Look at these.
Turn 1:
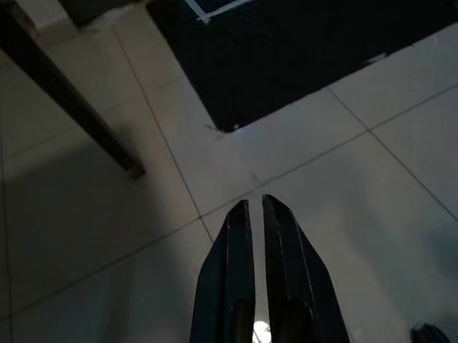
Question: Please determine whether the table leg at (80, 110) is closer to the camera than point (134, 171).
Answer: yes

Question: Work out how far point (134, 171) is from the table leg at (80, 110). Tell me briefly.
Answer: About 11.2 inches.

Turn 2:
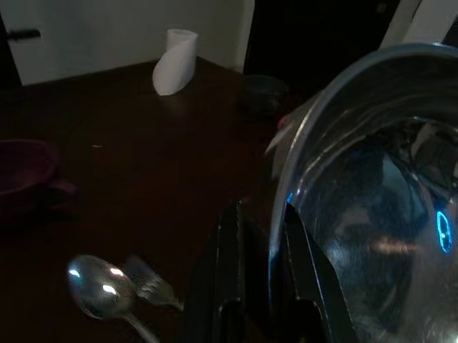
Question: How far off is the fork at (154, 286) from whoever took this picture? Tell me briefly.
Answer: About 10.1 inches.

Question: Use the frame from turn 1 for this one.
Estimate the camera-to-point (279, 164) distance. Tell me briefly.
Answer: That's 32.4 inches.

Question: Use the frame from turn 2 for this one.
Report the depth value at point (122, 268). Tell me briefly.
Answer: That's 10.6 inches.

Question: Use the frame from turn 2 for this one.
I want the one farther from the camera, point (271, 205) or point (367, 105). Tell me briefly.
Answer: Point (367, 105).

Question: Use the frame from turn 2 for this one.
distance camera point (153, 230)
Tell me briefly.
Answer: Roughly 12.6 inches.

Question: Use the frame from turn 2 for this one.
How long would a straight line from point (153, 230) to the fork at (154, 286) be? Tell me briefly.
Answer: approx 3.0 inches

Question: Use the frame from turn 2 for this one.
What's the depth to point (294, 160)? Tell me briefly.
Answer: Estimated at 3.0 inches.

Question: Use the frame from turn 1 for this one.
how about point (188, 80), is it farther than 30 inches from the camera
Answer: yes

